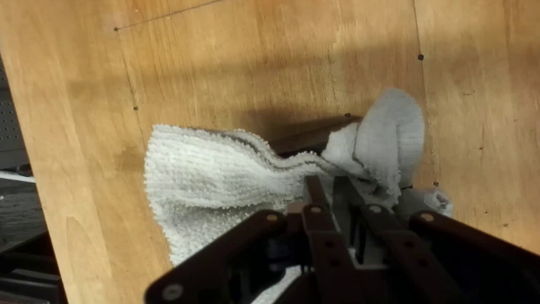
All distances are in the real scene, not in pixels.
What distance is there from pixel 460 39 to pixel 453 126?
0.082 meters

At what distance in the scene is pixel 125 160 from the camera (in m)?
0.357

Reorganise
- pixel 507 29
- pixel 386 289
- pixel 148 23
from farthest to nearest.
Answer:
pixel 148 23 → pixel 507 29 → pixel 386 289

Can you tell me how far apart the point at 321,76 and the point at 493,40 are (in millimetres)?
161

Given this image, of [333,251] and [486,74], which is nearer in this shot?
[333,251]

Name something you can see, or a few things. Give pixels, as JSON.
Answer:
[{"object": "white towel", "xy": [198, 172]}]

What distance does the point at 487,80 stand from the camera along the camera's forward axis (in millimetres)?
295

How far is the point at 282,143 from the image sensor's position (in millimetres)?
314

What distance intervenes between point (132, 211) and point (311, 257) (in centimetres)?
32.8

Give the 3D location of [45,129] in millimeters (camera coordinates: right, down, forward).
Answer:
(-266, -29, 365)

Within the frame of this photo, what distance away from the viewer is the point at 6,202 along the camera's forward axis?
145.6cm

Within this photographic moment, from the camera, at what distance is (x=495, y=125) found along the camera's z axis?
29.9cm

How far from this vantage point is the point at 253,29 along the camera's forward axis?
31.6 centimetres

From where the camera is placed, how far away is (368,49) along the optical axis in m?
0.305

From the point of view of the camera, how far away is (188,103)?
337mm

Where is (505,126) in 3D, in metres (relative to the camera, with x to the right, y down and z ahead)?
(0.225, -0.026, 0.299)

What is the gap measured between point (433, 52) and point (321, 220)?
0.256 metres

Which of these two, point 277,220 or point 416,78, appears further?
point 416,78
